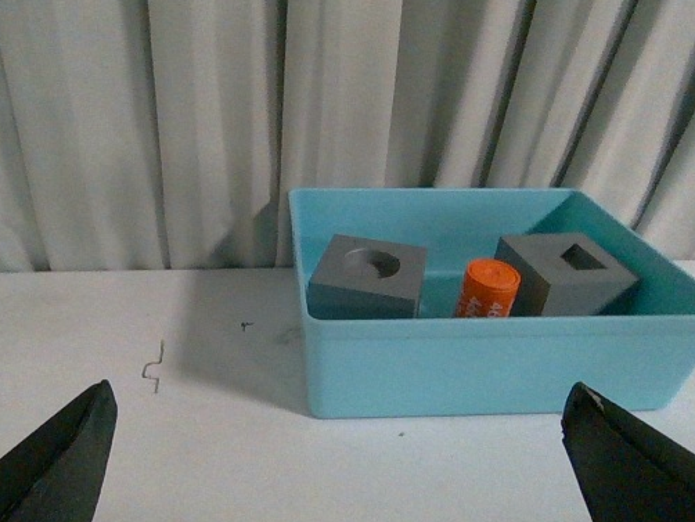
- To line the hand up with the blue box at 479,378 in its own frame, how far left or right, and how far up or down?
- right 144 mm; down 208 mm
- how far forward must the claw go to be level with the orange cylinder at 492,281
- around 305 mm
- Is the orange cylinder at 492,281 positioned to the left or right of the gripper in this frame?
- right
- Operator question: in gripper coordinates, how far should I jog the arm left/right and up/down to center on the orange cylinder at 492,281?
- right 165 mm; down 160 mm
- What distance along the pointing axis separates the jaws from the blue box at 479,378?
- around 243 mm
